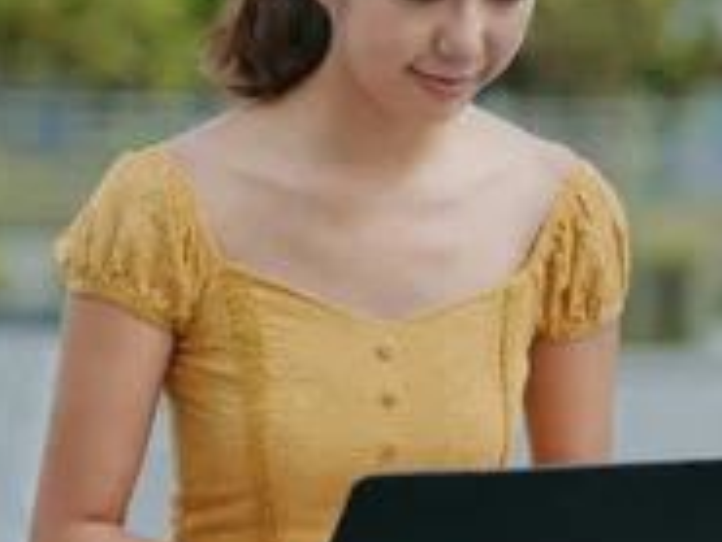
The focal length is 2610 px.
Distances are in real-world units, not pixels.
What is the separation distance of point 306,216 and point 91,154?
34.9ft

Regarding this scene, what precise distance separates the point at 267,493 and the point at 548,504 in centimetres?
36

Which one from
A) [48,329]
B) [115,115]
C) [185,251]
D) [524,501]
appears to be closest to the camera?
[524,501]

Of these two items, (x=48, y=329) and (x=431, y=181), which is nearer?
(x=431, y=181)

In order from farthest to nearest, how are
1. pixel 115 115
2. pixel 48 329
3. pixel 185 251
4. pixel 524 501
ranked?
pixel 115 115, pixel 48 329, pixel 185 251, pixel 524 501

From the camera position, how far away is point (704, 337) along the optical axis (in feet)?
43.8

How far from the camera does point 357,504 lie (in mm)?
1538

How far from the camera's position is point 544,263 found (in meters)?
2.00

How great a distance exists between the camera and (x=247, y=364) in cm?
190

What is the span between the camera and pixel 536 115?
14918 mm

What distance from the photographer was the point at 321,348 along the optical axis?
190 centimetres

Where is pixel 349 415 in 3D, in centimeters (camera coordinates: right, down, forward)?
(-1, 10, 189)

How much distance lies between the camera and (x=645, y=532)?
1646 millimetres

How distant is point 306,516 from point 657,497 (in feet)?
1.21

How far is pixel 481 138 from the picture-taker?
2.04 meters

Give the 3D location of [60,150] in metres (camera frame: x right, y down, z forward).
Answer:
(-1.41, -0.57, 12.34)

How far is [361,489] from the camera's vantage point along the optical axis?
153cm

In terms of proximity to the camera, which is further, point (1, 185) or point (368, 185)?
point (1, 185)

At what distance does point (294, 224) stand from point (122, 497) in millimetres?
243

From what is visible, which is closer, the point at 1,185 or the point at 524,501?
the point at 524,501

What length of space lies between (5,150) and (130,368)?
10291 mm

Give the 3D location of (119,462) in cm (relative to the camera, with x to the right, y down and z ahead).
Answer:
(-17, 13, 185)

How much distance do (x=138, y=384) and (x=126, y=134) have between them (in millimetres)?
10795
